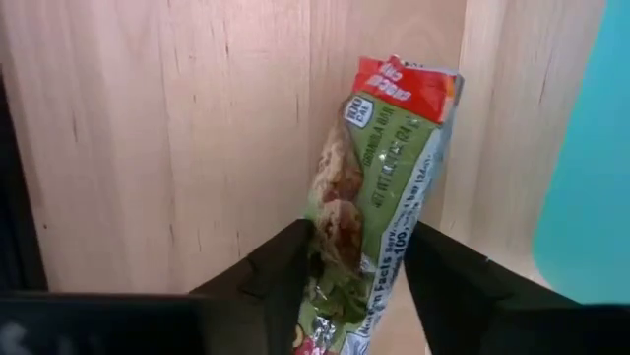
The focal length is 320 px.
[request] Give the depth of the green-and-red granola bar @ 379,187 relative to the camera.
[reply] 0.08 meters
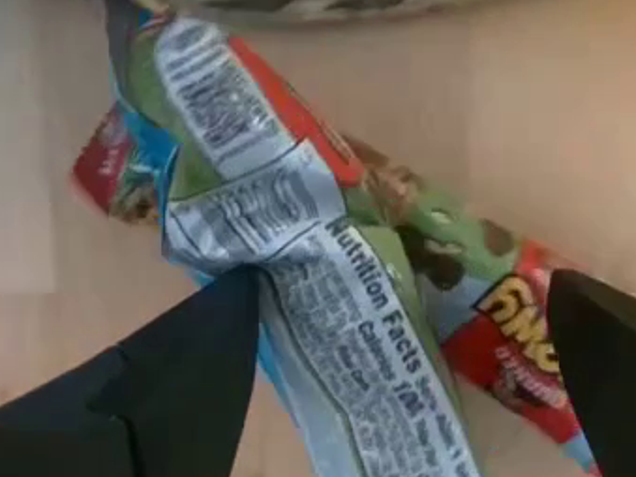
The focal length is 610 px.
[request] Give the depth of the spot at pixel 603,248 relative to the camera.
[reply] 0.13 meters
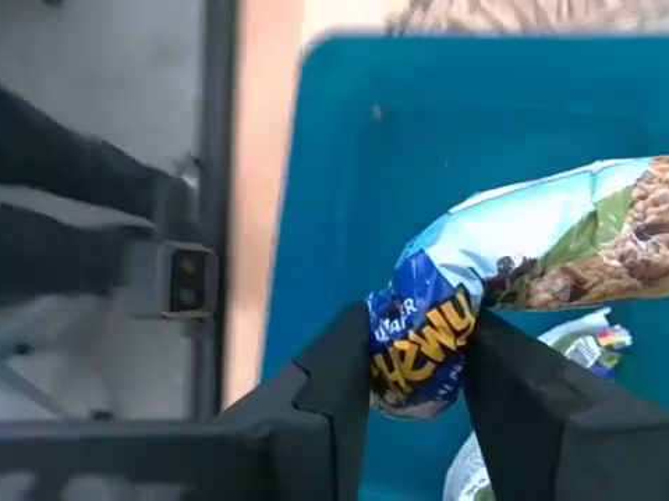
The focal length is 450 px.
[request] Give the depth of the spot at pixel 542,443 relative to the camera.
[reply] 0.06 meters
